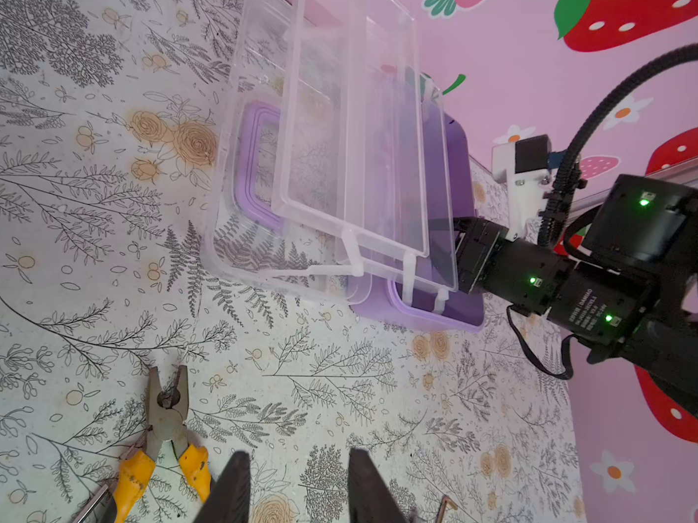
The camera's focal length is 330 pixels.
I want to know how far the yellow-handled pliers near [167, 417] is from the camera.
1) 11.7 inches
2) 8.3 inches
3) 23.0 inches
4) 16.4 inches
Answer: 2
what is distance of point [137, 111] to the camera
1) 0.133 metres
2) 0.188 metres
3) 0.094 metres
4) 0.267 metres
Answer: 4
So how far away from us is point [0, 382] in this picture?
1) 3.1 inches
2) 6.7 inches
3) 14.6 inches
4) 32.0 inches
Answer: 2
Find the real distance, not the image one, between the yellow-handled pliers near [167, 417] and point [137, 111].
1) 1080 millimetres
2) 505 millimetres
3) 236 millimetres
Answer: 3
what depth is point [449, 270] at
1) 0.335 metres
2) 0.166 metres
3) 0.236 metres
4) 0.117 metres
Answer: 1
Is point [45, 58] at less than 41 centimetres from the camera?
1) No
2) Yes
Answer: 2
